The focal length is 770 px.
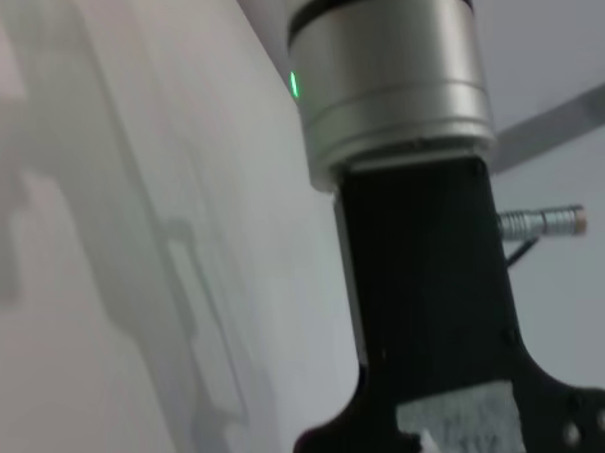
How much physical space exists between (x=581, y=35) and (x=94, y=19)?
625 mm

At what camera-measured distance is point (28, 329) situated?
0.630 feet

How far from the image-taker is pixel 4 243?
19.9 centimetres

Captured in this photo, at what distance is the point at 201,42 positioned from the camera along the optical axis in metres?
0.541

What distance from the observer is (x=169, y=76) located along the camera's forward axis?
1.379 feet

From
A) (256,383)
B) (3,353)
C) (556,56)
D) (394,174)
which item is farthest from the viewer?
(556,56)

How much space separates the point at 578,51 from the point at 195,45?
49.0cm

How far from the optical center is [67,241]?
0.749 feet

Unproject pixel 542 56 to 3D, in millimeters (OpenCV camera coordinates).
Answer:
(257, -182, 832)

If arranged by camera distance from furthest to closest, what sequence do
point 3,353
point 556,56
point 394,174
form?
point 556,56
point 394,174
point 3,353

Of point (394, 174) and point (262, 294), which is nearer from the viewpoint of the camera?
point (394, 174)

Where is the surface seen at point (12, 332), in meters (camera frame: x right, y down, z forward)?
(-0.068, 0.025, 0.186)

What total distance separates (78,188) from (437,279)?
0.116 meters

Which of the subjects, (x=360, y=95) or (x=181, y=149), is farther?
(x=181, y=149)

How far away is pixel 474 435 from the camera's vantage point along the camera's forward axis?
22.2 cm

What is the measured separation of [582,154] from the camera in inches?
34.31

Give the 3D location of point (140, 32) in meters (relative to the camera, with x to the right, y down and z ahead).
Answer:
(-0.081, -0.097, 0.401)

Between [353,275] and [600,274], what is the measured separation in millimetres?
656

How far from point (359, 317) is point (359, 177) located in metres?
0.043

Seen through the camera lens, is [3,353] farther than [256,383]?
No

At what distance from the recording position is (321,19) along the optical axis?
0.783 feet

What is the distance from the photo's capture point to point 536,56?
2.724 feet

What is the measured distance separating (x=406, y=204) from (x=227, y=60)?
39.7 cm
